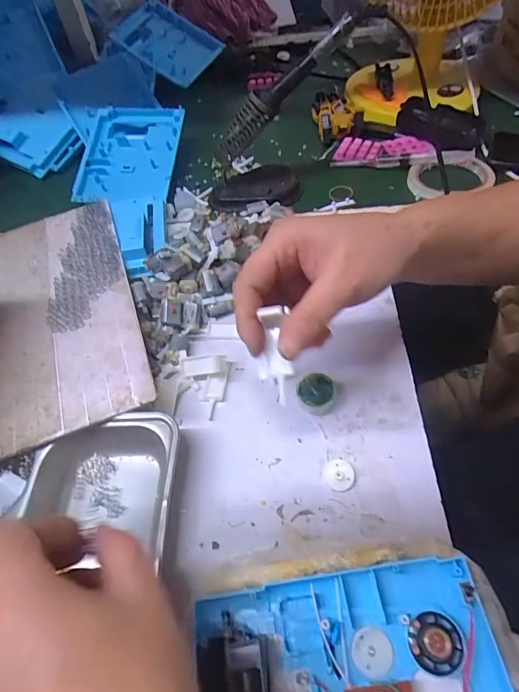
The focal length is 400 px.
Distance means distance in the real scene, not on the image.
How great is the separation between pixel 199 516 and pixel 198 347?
15.8cm

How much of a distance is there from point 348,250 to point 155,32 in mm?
705

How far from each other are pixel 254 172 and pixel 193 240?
6.64 inches

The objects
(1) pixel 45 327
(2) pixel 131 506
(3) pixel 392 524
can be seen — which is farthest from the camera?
(1) pixel 45 327

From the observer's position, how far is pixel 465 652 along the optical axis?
21.6 cm

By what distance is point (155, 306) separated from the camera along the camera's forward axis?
41.3 centimetres

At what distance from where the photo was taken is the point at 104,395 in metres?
0.32

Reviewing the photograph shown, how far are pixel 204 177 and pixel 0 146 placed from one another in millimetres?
303

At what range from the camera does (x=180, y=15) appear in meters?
0.72

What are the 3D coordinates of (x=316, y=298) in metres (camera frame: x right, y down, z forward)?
(0.032, -0.027, 0.228)

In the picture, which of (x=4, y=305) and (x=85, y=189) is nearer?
(x=4, y=305)

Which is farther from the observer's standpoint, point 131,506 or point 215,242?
point 215,242

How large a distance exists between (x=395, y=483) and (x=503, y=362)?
0.40 meters

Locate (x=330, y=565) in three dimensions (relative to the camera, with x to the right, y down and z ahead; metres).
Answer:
(0.043, 0.134, 0.244)

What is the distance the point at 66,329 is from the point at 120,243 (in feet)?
0.38

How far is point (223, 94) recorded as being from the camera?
74.0 centimetres

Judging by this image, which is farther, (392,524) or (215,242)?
(215,242)

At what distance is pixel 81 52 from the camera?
30.64 inches

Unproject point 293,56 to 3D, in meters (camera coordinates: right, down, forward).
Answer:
(0.062, -0.537, 0.745)

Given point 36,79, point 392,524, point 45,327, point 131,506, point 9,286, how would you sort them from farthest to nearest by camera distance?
point 36,79
point 9,286
point 45,327
point 131,506
point 392,524

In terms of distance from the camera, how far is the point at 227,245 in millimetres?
408

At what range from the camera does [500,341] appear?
0.59 meters

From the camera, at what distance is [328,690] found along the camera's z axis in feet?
0.71
